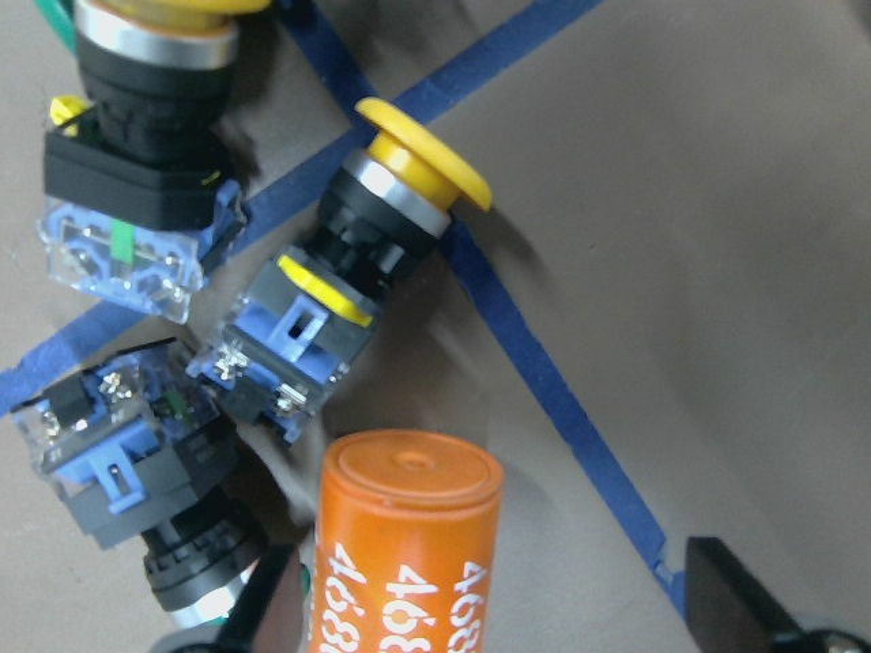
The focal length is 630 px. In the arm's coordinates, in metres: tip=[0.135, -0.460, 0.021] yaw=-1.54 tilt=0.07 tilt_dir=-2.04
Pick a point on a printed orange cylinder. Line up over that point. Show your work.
Printed orange cylinder: at (408, 544)
Spot straight below the gripper: (488, 555)
Error right in the picture ≈ -0.021 m
Error up in the picture ≈ 0.016 m
Picture right, in the arm's axes = (cos(yaw), sin(yaw)) = (cos(-1.54), sin(-1.54)) = (0.031, -1.000)
Picture up, in the arm's axes = (-sin(yaw), cos(yaw)) = (1.000, 0.031)
Move = error right * picture right + error up * picture up = -0.021 * (0.031, -1.000) + 0.016 * (1.000, 0.031) = (0.015, 0.021) m
Goal = tip + move = (0.135, -0.460) + (0.015, 0.021) = (0.150, -0.439) m
Length of the move = sqrt(0.015^2 + 0.021^2) = 0.026 m
Already lined up (within 0.02 m)? 0.026 >= 0.02, so no
